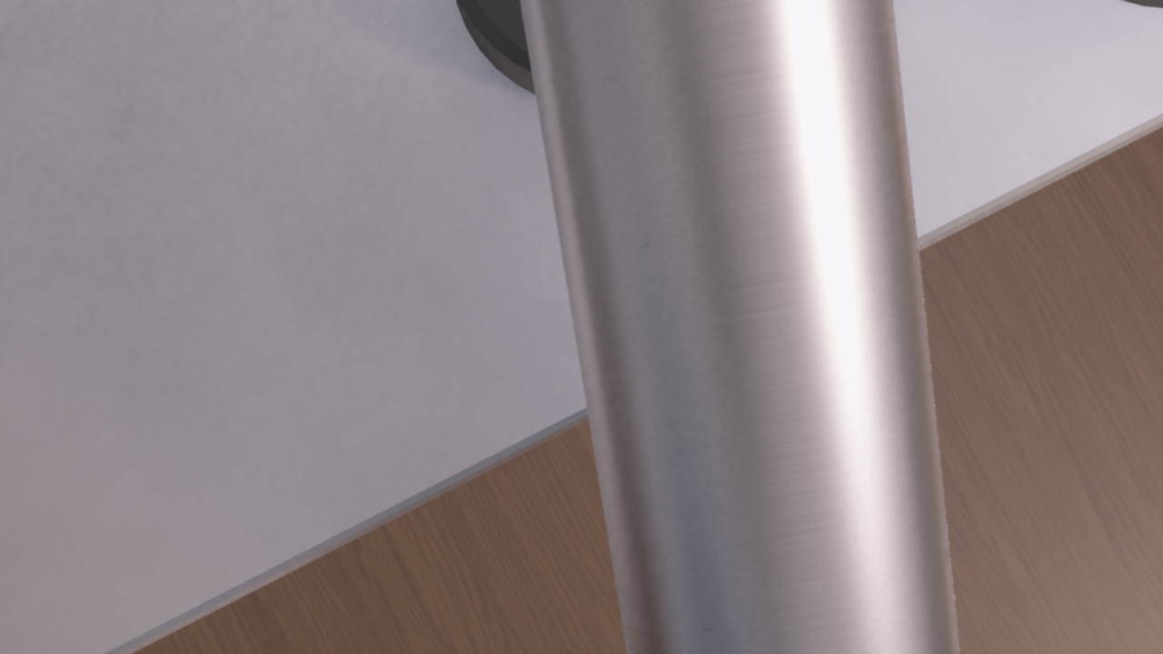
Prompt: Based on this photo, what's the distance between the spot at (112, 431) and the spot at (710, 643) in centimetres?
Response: The actual distance between the spot at (112, 431) and the spot at (710, 643) is close to 33.4 cm.

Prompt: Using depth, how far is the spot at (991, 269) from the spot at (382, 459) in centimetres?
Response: The direct distance between the spot at (991, 269) and the spot at (382, 459) works out to 100.6 cm.

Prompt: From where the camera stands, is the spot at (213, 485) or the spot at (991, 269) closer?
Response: Out of the spot at (213, 485) and the spot at (991, 269), closest to the camera is the spot at (213, 485).

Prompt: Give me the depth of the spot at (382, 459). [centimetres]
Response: The estimated depth of the spot at (382, 459) from the camera is 58.0 cm.

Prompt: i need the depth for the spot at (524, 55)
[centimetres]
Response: The spot at (524, 55) sits 55.9 cm from the camera.

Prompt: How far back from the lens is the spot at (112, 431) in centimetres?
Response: Relative to the camera, the spot at (112, 431) sits at a depth of 58.1 cm.

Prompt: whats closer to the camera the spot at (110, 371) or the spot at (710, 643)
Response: Looking at the spot at (110, 371) and the spot at (710, 643), the camera sits closer to the spot at (710, 643).

